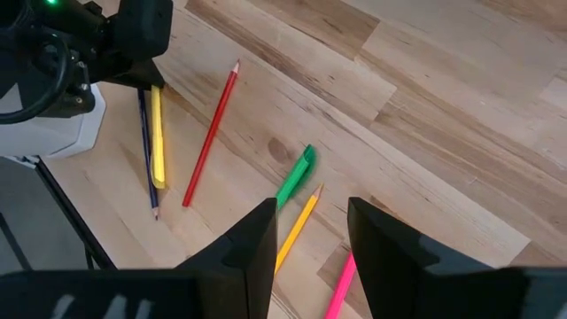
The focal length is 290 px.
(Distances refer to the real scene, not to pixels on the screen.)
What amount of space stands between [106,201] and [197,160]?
15.6 centimetres

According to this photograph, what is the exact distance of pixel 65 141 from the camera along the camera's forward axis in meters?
0.367

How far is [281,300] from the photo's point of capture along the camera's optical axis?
0.893 feet

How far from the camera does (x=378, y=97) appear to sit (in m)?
0.254

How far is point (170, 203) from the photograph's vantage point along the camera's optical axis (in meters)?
0.335

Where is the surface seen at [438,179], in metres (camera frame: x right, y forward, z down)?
(0.121, 0.231, 0.015)

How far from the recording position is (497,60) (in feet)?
0.730

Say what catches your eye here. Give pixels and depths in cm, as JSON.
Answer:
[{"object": "green pen", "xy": [294, 177], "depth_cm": 26.8}, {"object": "pink pen", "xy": [338, 288], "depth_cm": 24.9}, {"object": "orange-yellow pencil", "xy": [299, 221], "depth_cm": 26.8}]

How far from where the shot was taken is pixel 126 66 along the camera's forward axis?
0.894 ft

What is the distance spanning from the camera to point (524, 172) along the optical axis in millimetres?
210

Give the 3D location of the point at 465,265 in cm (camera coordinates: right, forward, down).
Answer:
(3.7, 6.0, 2.2)

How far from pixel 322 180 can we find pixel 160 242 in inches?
8.17

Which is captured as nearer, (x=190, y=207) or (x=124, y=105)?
(x=190, y=207)

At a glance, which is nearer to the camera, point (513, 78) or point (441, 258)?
point (441, 258)

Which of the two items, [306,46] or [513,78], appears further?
[306,46]

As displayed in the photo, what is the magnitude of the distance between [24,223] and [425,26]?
2420 mm

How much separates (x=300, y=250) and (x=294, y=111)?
5.26 inches

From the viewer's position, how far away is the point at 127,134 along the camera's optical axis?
0.374 m
